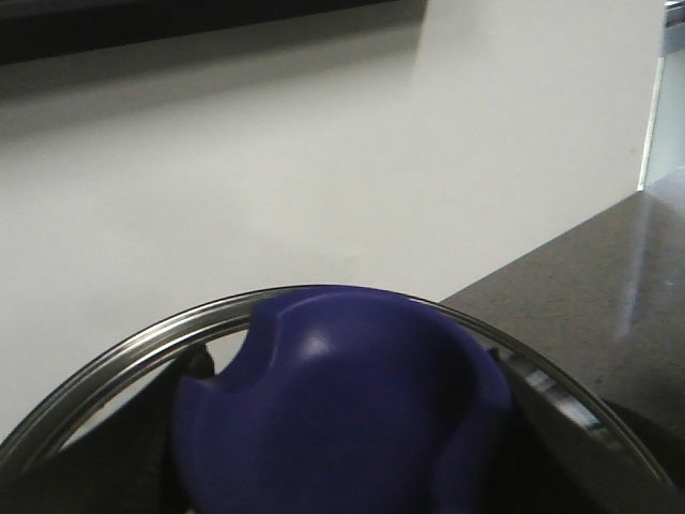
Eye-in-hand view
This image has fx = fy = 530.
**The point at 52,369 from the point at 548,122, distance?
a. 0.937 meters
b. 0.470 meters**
b. 0.470 meters

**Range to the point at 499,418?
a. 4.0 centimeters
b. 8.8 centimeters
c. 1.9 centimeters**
b. 8.8 centimeters

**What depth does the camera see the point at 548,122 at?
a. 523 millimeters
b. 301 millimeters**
a. 523 millimeters

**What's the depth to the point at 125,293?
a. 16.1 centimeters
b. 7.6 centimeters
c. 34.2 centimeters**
c. 34.2 centimeters

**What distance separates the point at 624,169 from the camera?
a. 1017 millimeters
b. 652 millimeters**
b. 652 millimeters

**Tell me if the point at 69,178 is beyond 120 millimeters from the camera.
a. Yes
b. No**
a. Yes

